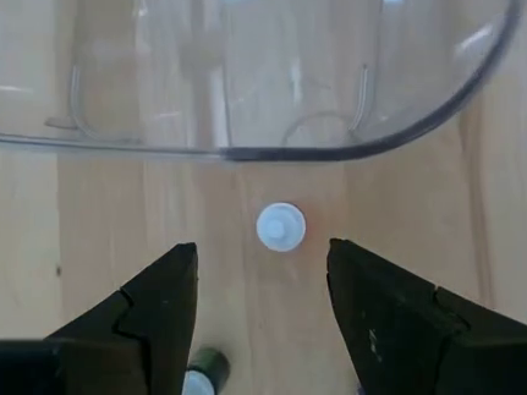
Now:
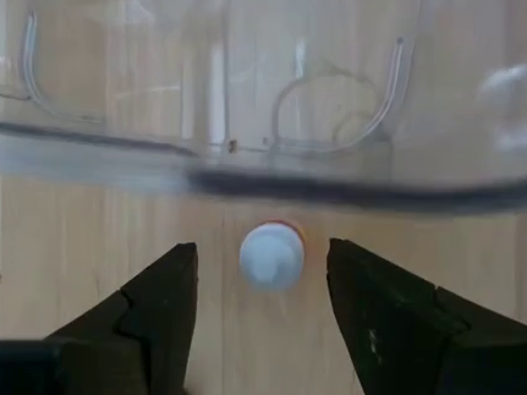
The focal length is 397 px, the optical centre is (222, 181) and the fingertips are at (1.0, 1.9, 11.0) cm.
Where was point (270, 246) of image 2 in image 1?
[278, 217]
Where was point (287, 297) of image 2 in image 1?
[297, 269]
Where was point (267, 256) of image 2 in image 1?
[276, 224]
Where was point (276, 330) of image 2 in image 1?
[290, 294]
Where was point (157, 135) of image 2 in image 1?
[179, 147]
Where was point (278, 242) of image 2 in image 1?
[284, 214]
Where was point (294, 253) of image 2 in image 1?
[298, 222]
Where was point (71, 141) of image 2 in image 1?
[111, 149]
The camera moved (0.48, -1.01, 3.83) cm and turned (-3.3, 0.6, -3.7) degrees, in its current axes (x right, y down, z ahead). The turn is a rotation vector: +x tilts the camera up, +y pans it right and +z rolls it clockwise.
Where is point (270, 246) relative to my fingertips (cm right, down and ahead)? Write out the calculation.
Match in image 1: (278, 217)
Lens distortion: small
Without the rotation = (278, 217) rotated by (3.3, -0.6, 3.7) degrees = (272, 197)
Disparity in y = 197 - 246 = -49 px
Pixels from centre = 197 - 181 = 16 px
Depth = (focal length × move down - pixels from centre × move ahead) / disparity = (397 × (-1.01) - 16 × 3.83) / (-49) = (-400.97 - 61.28) / (-49) = -462.25 / (-49) = 9.4 cm
Right of the camera = (x - centre x) × depth / focal length = (270 - 222) × 9.4 / 397 = 1.1 cm
Down from the camera = (y - centre y) × depth / focal length = (246 - 181) × 9.4 / 397 = 1.5 cm
From the fingertips = (right, down, depth) - fingertips = (1.1, 1.5, 9.4) - (1.0, 1.9, 11.0) = (0.1, -0.4, -1.6) cm
Between the fingers? yes
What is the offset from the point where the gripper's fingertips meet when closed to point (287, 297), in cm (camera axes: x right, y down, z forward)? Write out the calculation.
Match in image 1: (297, 269)
Lens distortion: small
Without the rotation = (297, 269) rotated by (3.3, -0.6, 3.7) degrees = (287, 250)
Disparity in y = 250 - 297 = -47 px
Pixels from centre = 250 - 181 = 69 px
Depth = (focal length × move down - pixels from centre × move ahead) / disparity = (397 × (-1.01) - 69 × 3.83) / (-47) = (-400.97 - 264.27) / (-47) = -665.24 / (-47) = 14.2 cm
Right of the camera = (x - centre x) × depth / focal length = (287 - 222) × 14.2 / 397 = 2.3 cm
Down from the camera = (y - centre y) × depth / focal length = (297 - 181) × 14.2 / 397 = 4.1 cm
From the fingertips = (right, down, depth) - fingertips = (2.3, 4.1, 14.2) - (1.0, 1.9, 11.0) = (1.3, 2.2, 3.2) cm
Between the fingers? no
